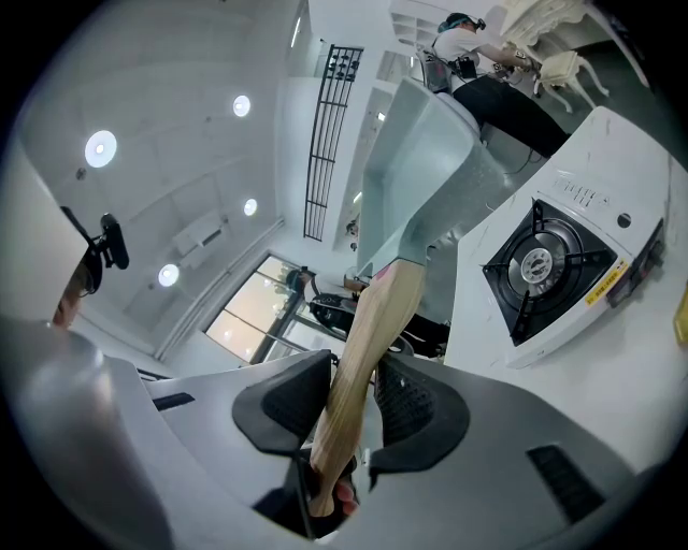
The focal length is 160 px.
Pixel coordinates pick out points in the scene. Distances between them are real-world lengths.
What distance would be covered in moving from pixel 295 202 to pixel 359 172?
236.2cm

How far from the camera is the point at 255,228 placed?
5232 mm

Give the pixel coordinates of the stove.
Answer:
(546, 266)

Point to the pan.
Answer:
[418,177]

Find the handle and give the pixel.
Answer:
[363,345]

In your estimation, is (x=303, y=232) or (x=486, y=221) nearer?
(x=486, y=221)

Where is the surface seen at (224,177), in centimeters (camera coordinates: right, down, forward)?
(-343.9, -261.9, 336.4)

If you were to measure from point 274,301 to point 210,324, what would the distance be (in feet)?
6.541

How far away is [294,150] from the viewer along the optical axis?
3.913 metres

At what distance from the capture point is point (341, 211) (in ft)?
16.260

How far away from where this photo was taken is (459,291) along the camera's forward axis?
1.718 feet

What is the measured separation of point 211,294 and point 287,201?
382.9cm

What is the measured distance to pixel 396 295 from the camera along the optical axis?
0.087 meters

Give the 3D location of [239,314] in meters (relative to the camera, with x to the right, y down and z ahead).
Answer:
(-3.175, 1.153, 4.025)

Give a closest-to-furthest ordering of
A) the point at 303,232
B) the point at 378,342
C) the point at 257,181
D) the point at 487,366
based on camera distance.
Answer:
the point at 378,342 → the point at 487,366 → the point at 257,181 → the point at 303,232

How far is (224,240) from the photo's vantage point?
4235 mm

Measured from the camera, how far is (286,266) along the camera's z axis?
214.93 inches

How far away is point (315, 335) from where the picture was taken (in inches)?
172.91

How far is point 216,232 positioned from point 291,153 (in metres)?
3.076

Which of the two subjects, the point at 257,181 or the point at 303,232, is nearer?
the point at 257,181
